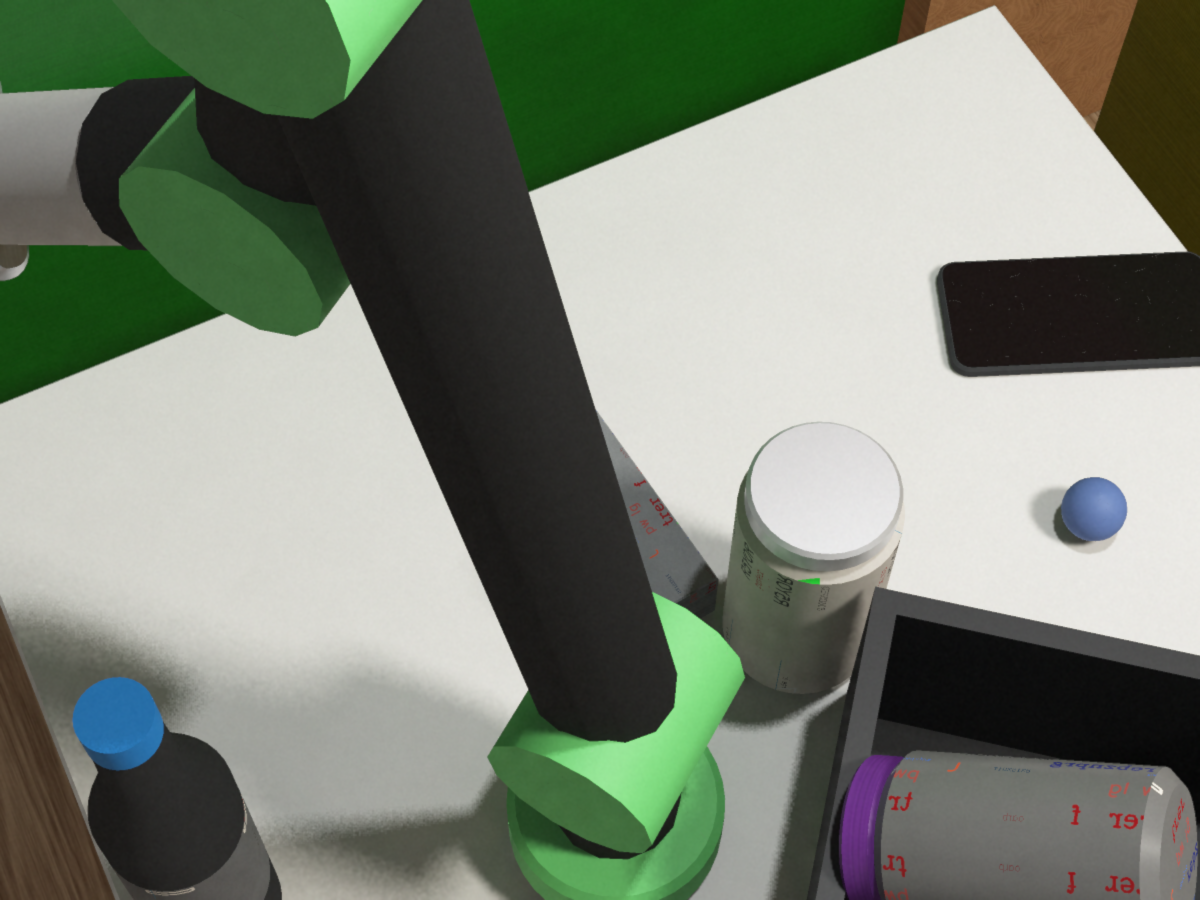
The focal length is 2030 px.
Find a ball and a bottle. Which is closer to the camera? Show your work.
Ball: pixel (1094, 509), depth: about 101.1 cm
Bottle: pixel (166, 804), depth: about 78.6 cm
Compare the depths: 78.6 < 101.1
Answer: bottle
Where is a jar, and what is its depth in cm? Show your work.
Position in the image: (810, 554)
Opposite edges: (732, 537), (889, 577)
Size in the image = sqrt((889 - 732)^2 + (577 - 537)^2) = 162 px
Physical size: about 7.2 cm
Depth = focal length * physical size / size in the image = 2030 * 7.2 / 162 = 90.2 cm
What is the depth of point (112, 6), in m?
1.02
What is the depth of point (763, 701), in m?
0.99
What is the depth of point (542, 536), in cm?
68.1
